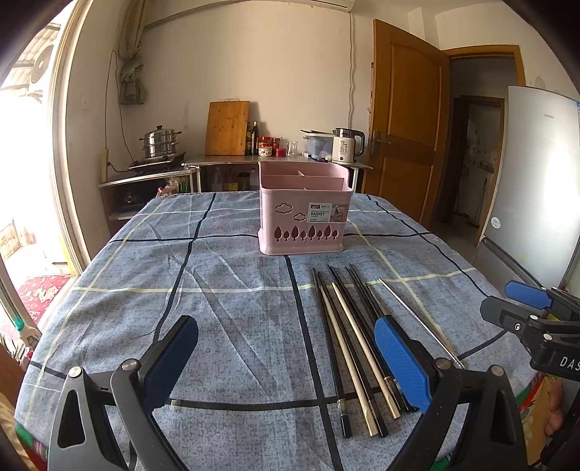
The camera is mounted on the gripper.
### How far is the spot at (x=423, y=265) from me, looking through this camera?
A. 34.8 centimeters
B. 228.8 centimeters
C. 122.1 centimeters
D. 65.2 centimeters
A

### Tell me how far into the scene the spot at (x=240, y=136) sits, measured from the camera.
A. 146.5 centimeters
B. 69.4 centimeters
A

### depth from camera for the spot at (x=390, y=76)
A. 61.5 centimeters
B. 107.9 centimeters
B

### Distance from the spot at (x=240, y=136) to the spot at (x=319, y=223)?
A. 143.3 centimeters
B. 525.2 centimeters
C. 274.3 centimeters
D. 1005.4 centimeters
A

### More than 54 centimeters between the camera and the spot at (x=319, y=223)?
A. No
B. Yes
A

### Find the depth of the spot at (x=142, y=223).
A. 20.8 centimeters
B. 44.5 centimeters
B

